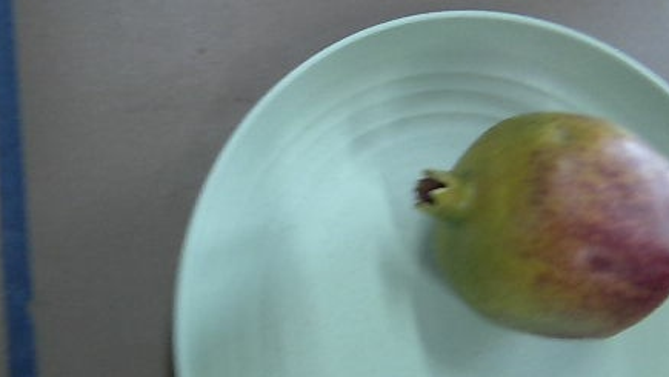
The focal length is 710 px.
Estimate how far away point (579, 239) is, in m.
0.209
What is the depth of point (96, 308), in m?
0.255
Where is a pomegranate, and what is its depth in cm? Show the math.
Pixel: (566, 225)
Opposite edges: (459, 295), (664, 158)
Apparent span = sqrt((664 - 459)^2 + (295 - 158)^2) = 247 px
Real span ≈ 7.7 cm
Distance from the camera = focal length * real span / apparent span = 710 * 7.7 / 247 = 22.1 cm
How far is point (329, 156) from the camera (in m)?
0.275
